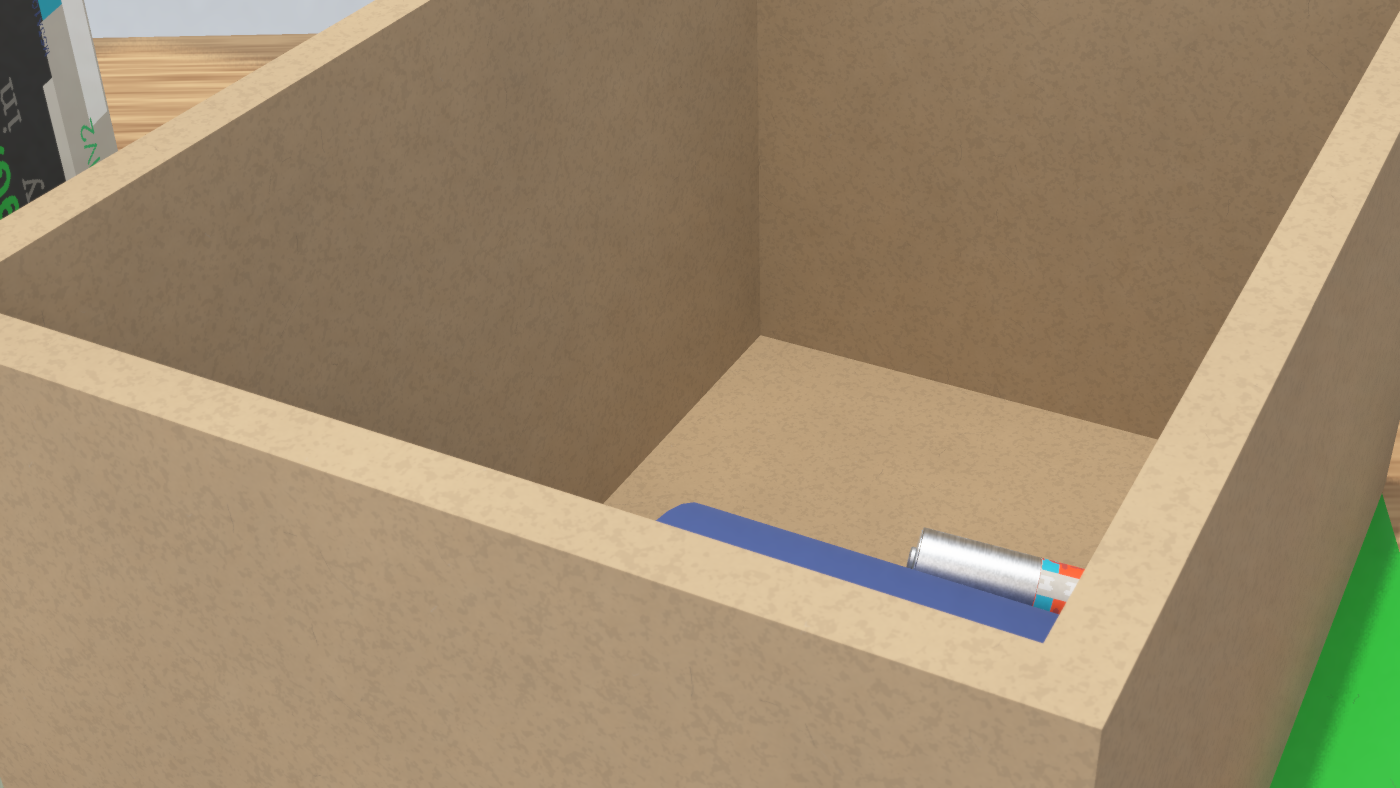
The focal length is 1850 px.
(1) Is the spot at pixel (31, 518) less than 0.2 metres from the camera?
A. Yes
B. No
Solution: B.
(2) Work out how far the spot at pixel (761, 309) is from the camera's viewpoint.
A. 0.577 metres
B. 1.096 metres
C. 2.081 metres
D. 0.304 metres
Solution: A.
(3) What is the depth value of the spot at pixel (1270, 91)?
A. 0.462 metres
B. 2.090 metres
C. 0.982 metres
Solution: A.
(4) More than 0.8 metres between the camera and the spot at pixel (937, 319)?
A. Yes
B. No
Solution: B.
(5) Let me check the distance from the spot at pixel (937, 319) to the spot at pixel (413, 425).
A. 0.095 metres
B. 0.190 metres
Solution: B.
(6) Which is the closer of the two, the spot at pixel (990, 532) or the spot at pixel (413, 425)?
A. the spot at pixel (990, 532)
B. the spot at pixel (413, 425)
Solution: B.
